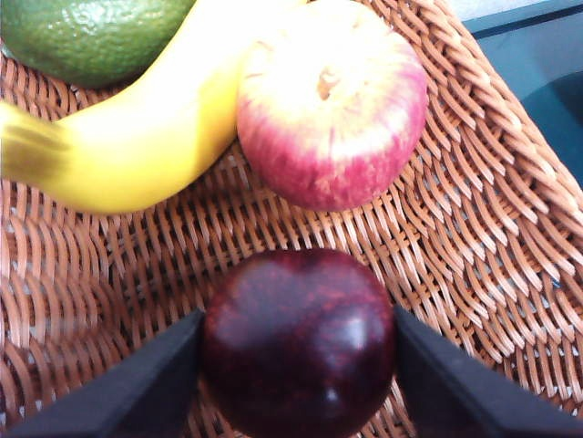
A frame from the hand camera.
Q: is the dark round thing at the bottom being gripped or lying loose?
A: held between the gripper's fingers
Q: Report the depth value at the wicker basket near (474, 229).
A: 16.2 centimetres.
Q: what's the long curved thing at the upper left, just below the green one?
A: a yellow banana
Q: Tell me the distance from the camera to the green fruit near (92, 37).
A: 16.4 centimetres.
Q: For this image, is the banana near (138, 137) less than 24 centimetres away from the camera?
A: Yes.
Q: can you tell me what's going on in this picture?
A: a gripper is holding a dark, shiny round fruit over a woven basket that also has a banana, a red and yellow apple and a green fruit in it.
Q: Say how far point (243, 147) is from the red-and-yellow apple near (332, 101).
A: 3.7 centimetres.
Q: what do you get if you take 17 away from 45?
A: 45 minus 17 is 28.
